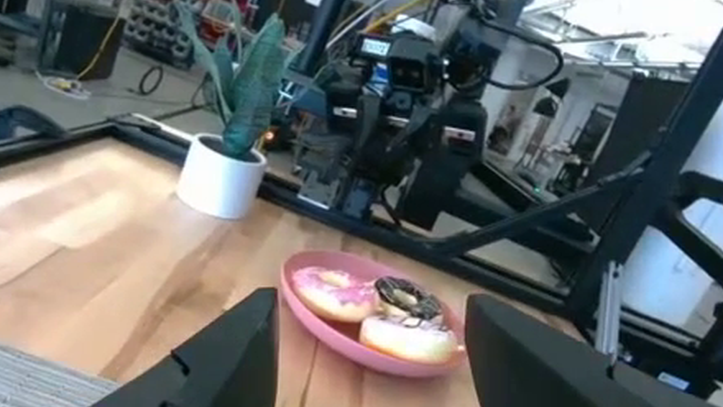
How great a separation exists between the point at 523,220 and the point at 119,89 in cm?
307.5

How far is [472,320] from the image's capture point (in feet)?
0.332

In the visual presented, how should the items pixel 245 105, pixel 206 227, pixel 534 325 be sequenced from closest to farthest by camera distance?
pixel 534 325 → pixel 206 227 → pixel 245 105

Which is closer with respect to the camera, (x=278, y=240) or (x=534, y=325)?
(x=534, y=325)

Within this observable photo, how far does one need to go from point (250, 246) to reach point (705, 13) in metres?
2.947

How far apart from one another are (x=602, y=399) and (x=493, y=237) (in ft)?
2.424

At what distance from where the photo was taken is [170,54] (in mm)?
3828

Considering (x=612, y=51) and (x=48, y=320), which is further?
(x=612, y=51)

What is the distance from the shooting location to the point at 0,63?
2.970 m

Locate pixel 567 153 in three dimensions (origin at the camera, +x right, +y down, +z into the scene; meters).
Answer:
(1.181, -0.285, 3.143)

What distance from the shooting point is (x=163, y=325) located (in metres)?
0.374

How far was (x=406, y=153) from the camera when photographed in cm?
68.1

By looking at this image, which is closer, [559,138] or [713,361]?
[713,361]

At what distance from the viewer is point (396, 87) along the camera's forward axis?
2.028 ft

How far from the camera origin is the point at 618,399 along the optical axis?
6.4 centimetres

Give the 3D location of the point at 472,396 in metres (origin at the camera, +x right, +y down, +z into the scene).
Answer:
(0.091, 0.160, 0.439)

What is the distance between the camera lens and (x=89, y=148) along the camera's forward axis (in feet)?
2.123

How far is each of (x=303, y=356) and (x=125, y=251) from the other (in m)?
0.184

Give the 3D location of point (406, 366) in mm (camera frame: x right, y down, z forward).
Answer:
(35, 129, 416)

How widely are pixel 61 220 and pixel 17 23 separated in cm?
331.7

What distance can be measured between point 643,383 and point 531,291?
68.6 centimetres

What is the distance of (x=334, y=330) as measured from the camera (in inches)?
16.48

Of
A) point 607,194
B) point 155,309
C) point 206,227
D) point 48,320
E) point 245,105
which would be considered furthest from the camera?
point 607,194
